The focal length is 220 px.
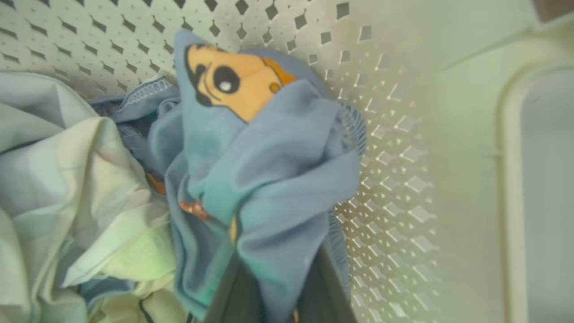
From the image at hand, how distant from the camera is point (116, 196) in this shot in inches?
4.12

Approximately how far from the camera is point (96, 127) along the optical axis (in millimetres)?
101

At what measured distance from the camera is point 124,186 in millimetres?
103
